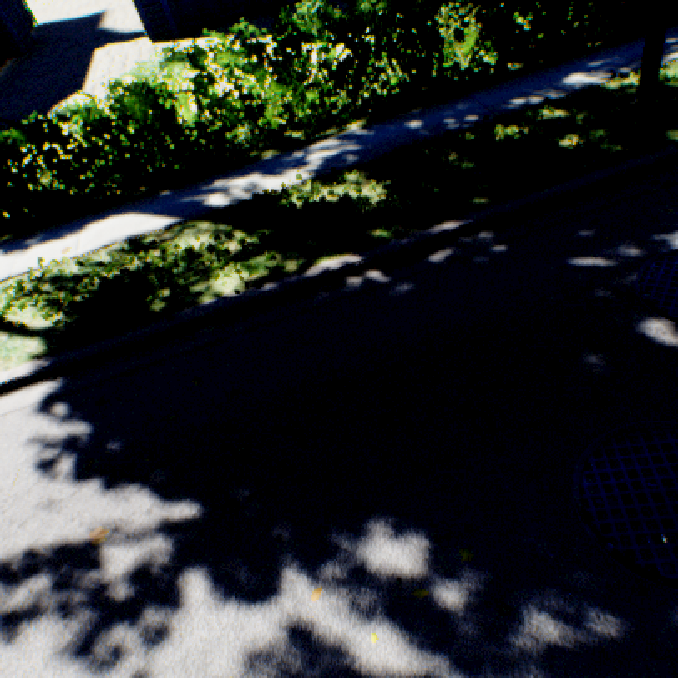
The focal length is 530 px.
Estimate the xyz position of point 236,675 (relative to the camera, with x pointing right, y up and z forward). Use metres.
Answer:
(-0.57, -1.90, 2.90)

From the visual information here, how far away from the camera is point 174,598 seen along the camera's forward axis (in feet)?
11.0

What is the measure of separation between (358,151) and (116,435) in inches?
194

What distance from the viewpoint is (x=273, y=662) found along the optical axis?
9.55ft

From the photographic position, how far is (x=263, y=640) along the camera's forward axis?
3.01 metres

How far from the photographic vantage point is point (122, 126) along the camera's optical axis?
840cm

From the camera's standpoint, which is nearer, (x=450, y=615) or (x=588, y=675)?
(x=588, y=675)

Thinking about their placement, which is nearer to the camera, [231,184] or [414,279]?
[414,279]

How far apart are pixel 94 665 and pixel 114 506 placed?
3.72ft

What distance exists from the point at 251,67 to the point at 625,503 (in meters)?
6.95

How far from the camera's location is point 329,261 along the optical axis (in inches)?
221

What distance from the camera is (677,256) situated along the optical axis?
4640 millimetres

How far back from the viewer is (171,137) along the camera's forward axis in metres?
8.10

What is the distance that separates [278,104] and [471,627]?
9092mm

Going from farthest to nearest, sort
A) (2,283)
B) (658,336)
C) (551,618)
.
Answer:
1. (2,283)
2. (658,336)
3. (551,618)

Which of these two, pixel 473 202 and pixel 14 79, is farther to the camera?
pixel 14 79

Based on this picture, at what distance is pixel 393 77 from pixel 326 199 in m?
3.43

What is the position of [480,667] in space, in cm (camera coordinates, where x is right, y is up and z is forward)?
(74, -172, 264)

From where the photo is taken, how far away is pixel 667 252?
185 inches

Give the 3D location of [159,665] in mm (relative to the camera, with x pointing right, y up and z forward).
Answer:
(-1043, -1920, 3051)

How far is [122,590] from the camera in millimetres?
3478

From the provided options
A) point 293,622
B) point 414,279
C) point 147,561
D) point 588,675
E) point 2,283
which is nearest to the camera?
point 588,675

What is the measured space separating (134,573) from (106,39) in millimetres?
18883
